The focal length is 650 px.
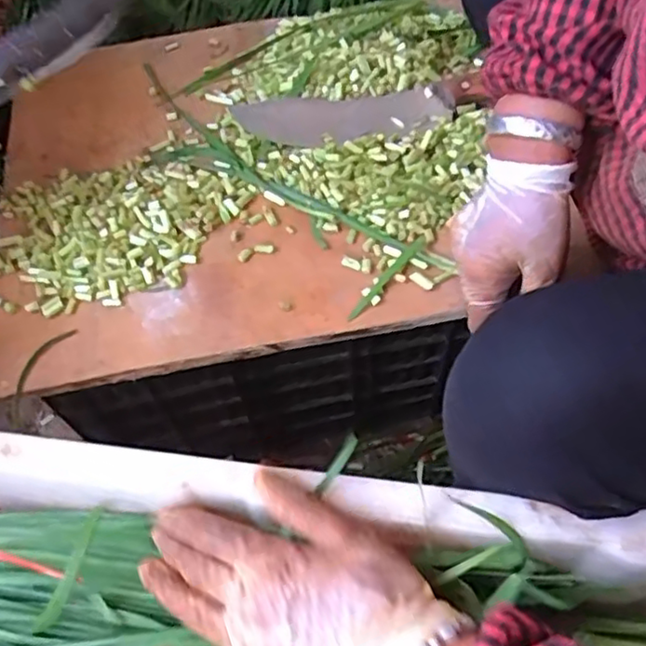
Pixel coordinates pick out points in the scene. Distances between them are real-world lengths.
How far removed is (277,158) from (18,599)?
15.98 inches

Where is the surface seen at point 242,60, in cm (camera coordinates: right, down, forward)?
(-8.5, -27.6, 68.5)

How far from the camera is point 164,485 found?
0.39 meters

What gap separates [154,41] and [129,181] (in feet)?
0.70

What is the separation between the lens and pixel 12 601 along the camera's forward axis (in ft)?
1.26

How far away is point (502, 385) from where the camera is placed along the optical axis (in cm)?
32.7

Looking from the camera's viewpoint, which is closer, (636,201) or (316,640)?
(316,640)

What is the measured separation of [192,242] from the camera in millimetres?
555

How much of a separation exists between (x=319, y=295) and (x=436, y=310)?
0.09m

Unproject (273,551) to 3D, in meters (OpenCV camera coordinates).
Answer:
(-0.026, 0.117, 0.334)

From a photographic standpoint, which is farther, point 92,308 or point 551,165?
point 92,308

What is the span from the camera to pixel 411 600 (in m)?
0.31

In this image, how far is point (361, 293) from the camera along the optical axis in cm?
52.0

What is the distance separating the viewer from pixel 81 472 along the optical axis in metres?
0.39

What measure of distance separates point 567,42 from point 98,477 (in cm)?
38.2

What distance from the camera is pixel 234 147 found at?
618 mm

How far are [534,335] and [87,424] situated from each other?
443mm

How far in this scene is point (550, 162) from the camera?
0.42m

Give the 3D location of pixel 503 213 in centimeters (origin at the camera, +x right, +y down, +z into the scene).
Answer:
(12.2, -7.4, 44.0)

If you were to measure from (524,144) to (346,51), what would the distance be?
29.4cm

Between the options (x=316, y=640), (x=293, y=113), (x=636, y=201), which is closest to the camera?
(x=316, y=640)

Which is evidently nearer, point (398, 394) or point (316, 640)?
point (316, 640)

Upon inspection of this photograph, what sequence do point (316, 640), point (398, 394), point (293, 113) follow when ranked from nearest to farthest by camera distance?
1. point (316, 640)
2. point (293, 113)
3. point (398, 394)
